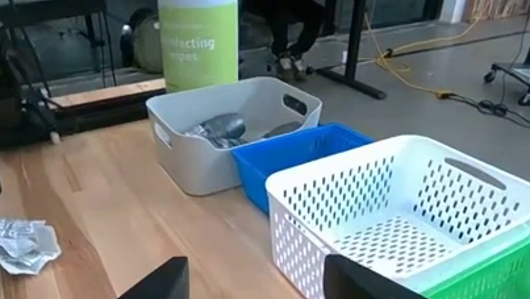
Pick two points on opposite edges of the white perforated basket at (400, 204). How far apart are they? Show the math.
Physical span ≈ 21.8 cm
Opposite edges: (273, 254), (522, 180)
Span in pixels = √((522 − 273)² + (254 − 180)²) = 260 px
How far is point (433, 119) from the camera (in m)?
2.769
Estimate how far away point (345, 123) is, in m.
2.732
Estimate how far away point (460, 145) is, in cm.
246.7
